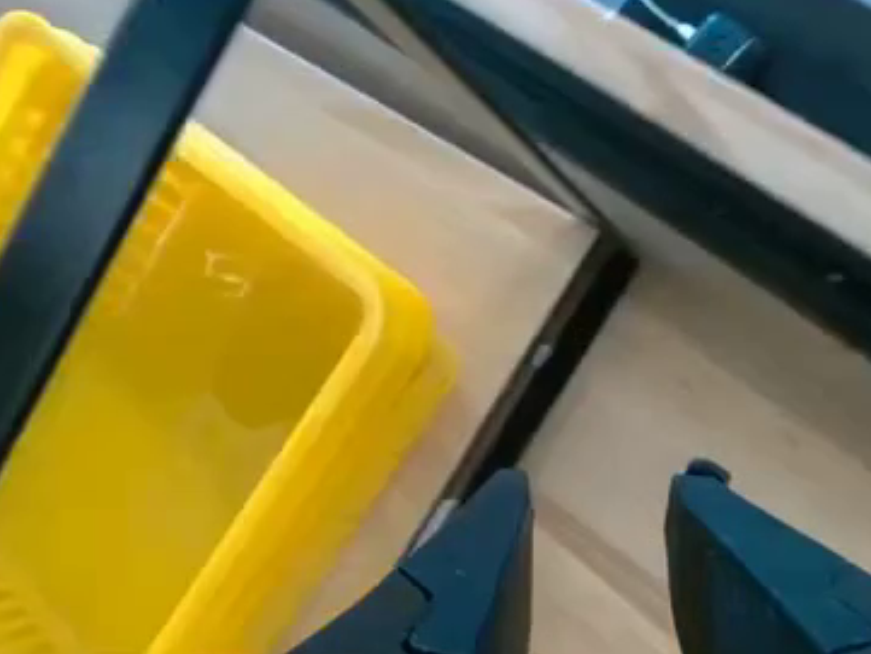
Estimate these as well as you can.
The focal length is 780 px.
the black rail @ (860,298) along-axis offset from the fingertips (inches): 4.0
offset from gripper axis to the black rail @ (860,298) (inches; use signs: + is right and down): +2.9, +0.0
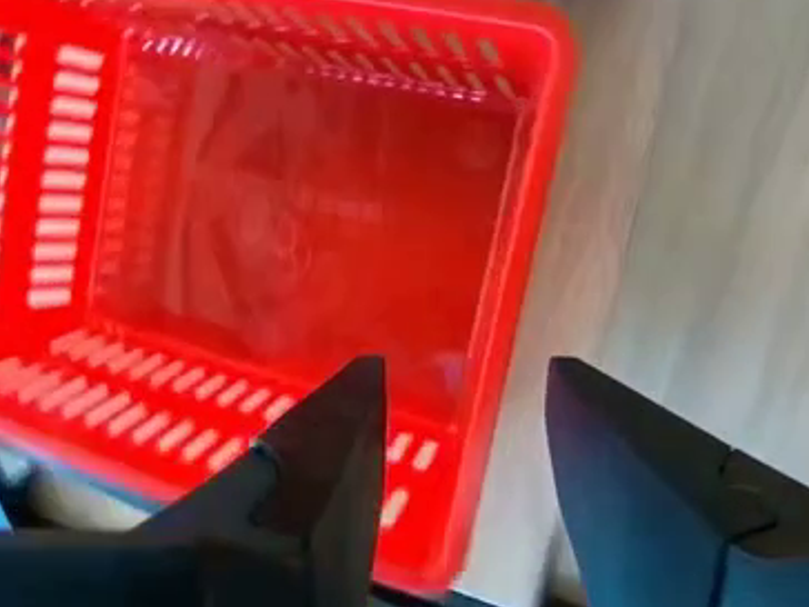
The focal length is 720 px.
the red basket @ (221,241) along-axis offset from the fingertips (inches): 4.8
